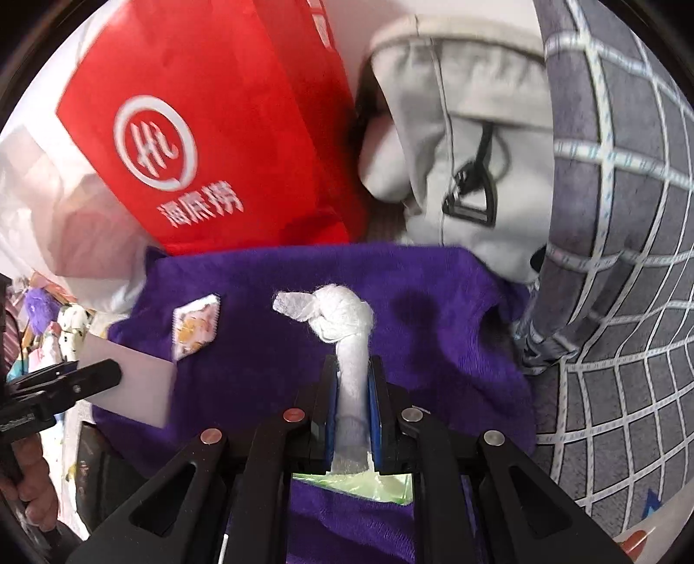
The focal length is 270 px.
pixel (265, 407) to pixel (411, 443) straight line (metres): 0.132
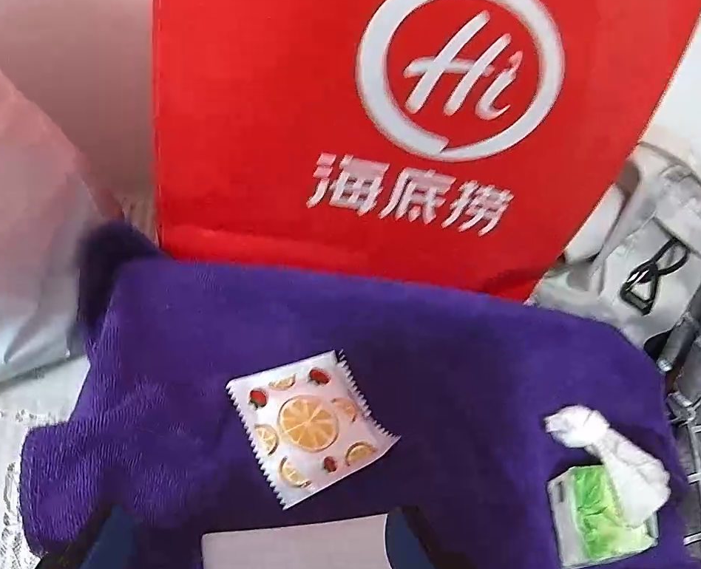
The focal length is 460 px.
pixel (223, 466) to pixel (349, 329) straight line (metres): 0.095
